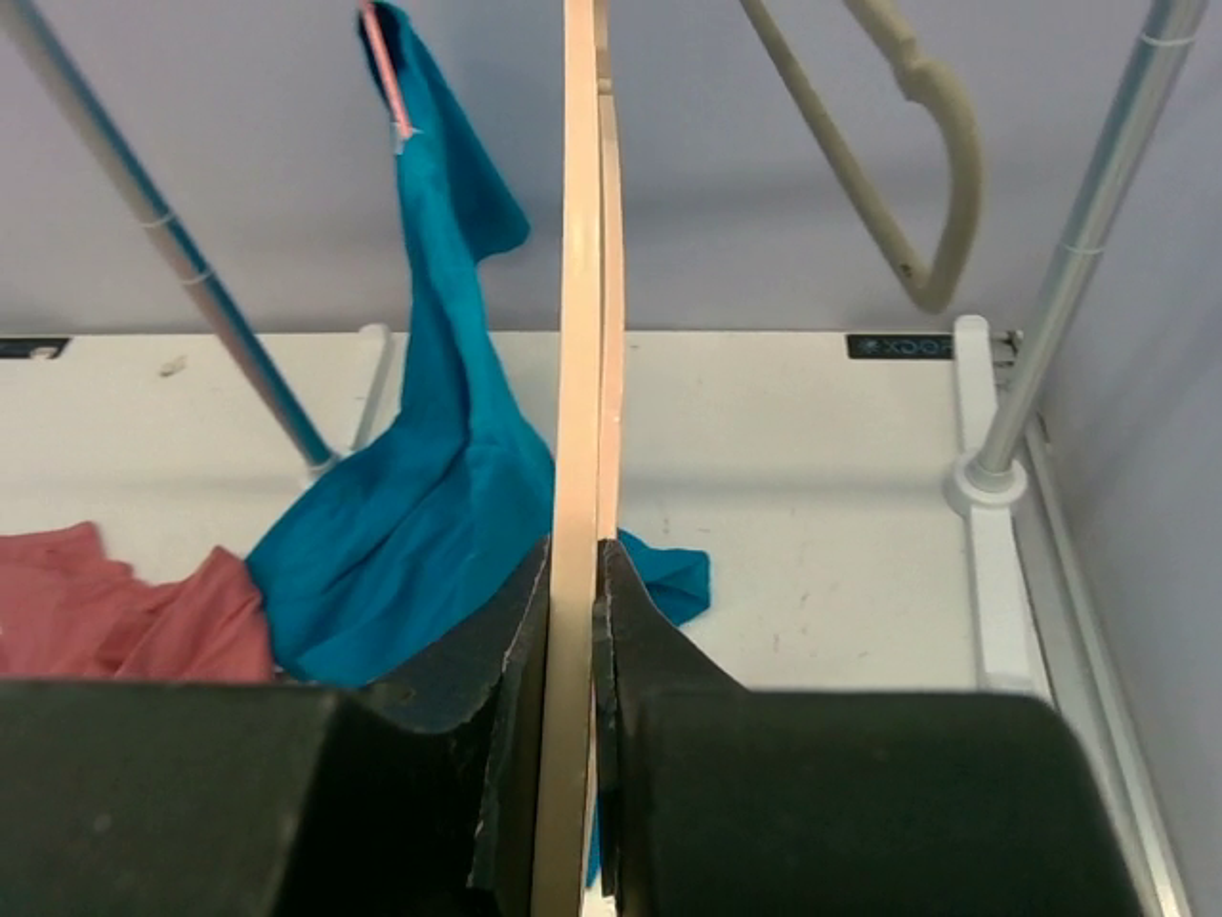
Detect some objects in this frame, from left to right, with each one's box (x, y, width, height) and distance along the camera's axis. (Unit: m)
- red cloth: [0, 523, 273, 159]; 0.637 m
- teal cloth: [248, 4, 462, 682]; 0.643 m
- beige plastic hanger: [531, 0, 93, 917]; 0.132 m

